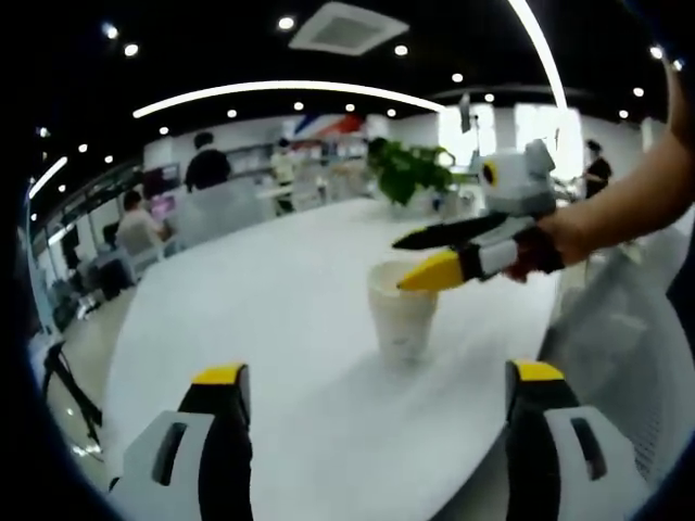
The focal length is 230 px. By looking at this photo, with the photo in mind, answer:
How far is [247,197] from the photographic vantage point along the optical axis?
3.344 feet

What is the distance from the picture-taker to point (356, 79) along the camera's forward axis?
3.651 metres

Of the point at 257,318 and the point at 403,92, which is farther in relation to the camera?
the point at 403,92

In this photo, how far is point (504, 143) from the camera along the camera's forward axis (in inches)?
161.09

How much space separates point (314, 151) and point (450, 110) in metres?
3.573

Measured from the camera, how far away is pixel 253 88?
8.140 ft

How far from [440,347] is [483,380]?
0.075 meters

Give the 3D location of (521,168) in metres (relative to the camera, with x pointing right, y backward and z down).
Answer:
(0.137, -0.165, -0.090)

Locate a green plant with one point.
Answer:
(406, 168)

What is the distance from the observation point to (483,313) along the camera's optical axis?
0.330m

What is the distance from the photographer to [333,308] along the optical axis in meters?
0.379

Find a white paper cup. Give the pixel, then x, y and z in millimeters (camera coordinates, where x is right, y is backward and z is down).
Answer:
(402, 318), at (29, -213, 48)

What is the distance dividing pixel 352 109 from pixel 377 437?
6.766 m

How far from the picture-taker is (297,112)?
14.504ft

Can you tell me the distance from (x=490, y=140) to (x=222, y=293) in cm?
582.0

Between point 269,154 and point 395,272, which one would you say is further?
point 269,154

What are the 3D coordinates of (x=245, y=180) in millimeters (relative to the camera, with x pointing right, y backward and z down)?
(-639, -1000, -440)

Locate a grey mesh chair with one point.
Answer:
(624, 326)

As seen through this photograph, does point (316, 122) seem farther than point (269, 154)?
Yes

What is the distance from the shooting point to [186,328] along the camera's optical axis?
332mm

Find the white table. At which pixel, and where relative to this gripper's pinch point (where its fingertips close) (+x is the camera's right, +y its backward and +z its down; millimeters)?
(273, 294), offset (-194, -309, 5)
